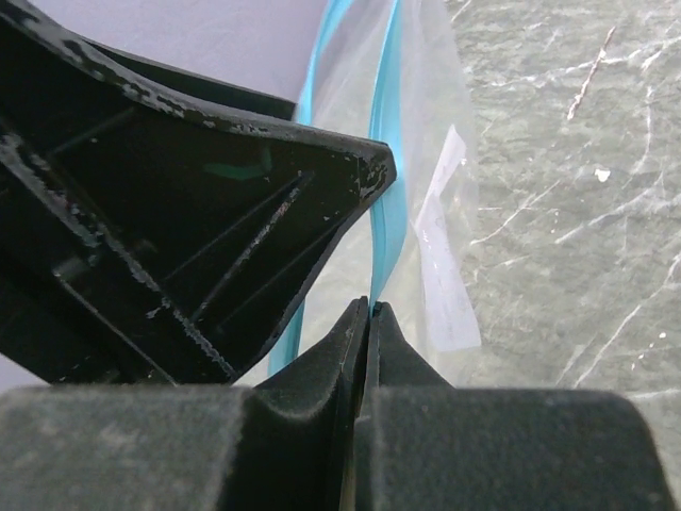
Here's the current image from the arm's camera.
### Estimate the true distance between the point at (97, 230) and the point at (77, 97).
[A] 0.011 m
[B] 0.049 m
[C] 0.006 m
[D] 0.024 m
[D]

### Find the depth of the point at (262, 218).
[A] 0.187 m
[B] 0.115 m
[B]

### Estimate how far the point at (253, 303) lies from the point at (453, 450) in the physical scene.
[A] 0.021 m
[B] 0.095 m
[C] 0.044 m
[B]

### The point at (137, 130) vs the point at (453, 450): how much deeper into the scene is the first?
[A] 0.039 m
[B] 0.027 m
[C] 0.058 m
[C]

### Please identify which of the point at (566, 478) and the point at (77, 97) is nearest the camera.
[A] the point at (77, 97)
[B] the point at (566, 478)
[B]

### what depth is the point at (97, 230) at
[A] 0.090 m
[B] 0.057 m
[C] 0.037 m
[A]

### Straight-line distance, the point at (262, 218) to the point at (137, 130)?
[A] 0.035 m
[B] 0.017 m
[A]

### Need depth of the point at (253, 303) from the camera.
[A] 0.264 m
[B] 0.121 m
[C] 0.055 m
[B]

